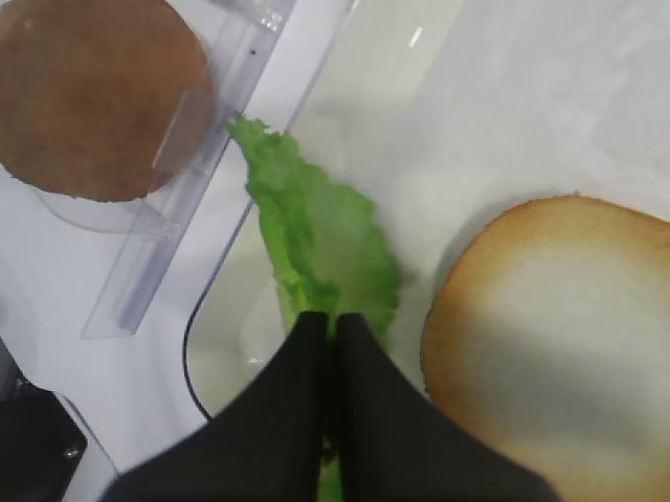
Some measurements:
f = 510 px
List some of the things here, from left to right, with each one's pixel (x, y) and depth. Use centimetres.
round bread slice: [91, 91]; 20.4 cm
clear plastic holder: [195, 142]; 24.5 cm
round bread slice: [546, 341]; 14.9 cm

